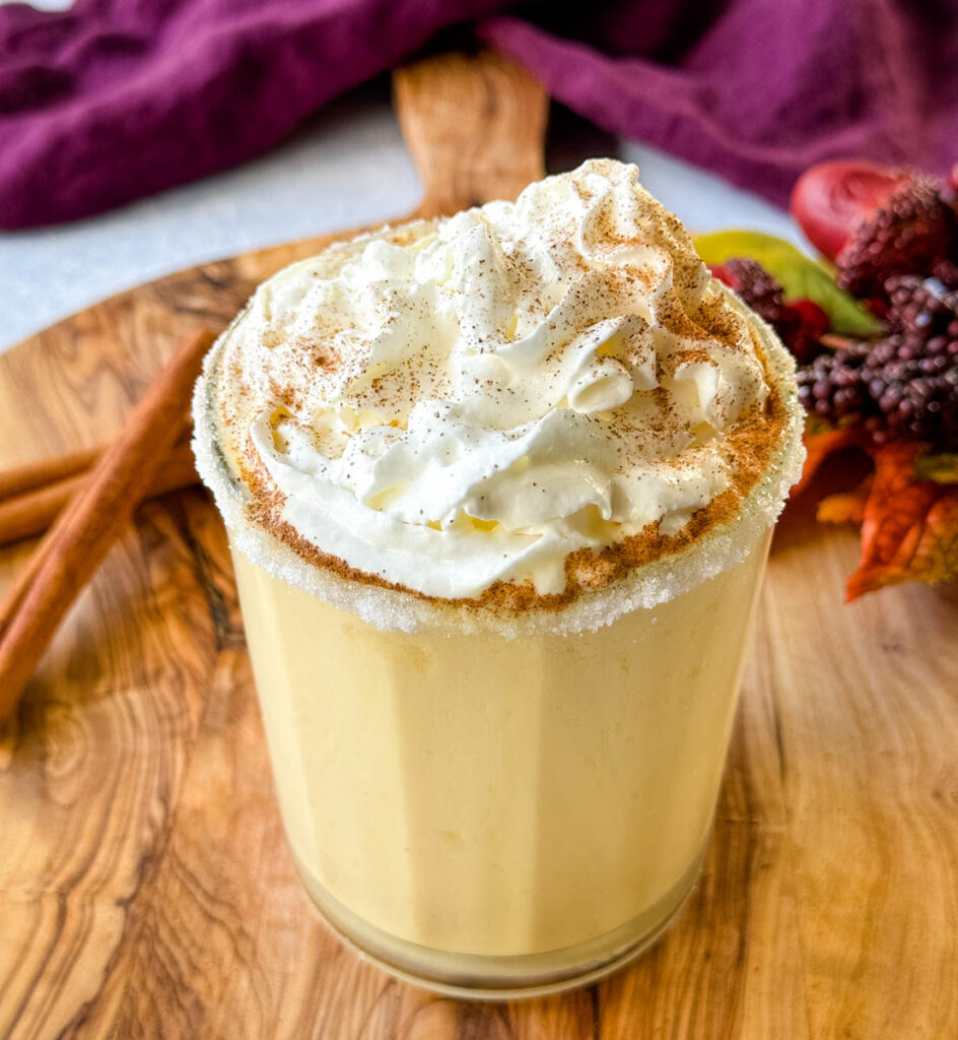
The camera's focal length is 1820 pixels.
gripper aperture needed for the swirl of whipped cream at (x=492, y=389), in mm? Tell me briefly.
The swirl of whipped cream at (x=492, y=389): about 76 mm.
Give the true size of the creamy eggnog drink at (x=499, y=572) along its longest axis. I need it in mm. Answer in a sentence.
I'd guess 116 mm.
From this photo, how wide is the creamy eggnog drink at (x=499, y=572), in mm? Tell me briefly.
Close to 74 mm.
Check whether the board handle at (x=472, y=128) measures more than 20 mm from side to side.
Yes
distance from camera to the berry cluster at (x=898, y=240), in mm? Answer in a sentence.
It's about 375 mm away.
